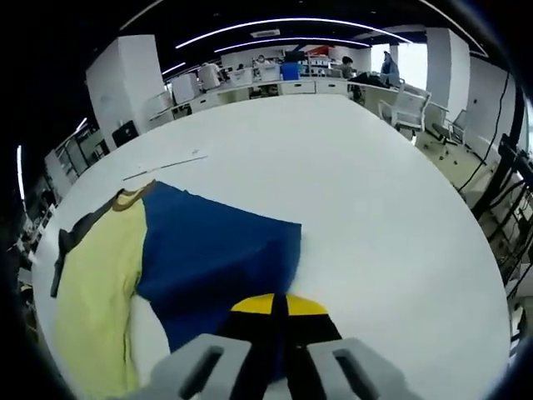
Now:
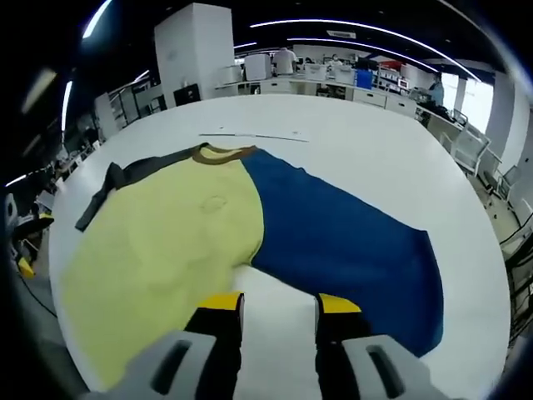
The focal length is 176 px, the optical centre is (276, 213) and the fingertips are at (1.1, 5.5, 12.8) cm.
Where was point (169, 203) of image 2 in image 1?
[98, 255]
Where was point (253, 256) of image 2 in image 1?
[138, 283]
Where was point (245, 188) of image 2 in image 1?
[140, 226]
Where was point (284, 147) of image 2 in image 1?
[181, 172]
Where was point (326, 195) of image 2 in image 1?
[204, 211]
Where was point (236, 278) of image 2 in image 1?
[135, 305]
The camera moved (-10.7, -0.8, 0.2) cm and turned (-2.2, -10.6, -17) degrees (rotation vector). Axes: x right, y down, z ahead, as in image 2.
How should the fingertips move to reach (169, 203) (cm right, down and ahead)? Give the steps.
Same point in image 1: (98, 255)
Lens distortion: too large to triangulate
Depth by eye ≈ 21.5 cm
Right of the camera ≈ -15.1 cm
Down from the camera ≈ -1.4 cm
Offset = (right, down, depth) − fingertips = (-15.1, -1.4, 21.5) − (1.1, 5.5, 12.8) = (-16.2, -6.9, 8.7) cm
Is that point where the fingertips would close? no
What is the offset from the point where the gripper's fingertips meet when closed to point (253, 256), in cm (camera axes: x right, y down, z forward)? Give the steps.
Same point in image 1: (138, 283)
Lens distortion: too large to triangulate
Depth by eye ≈ 15.3 cm
Right of the camera = (x − centre x) × depth ÷ focal length = (253 − 276) × 15.3 ÷ 176 = -2.0 cm
Down from the camera = (y − centre y) × depth ÷ focal length = (256 − 213) × 15.3 ÷ 176 = 3.7 cm
Offset = (right, down, depth) − fingertips = (-2.0, 3.7, 15.3) − (1.1, 5.5, 12.8) = (-3.1, -1.8, 2.5) cm
Is that point where the fingertips would close? no
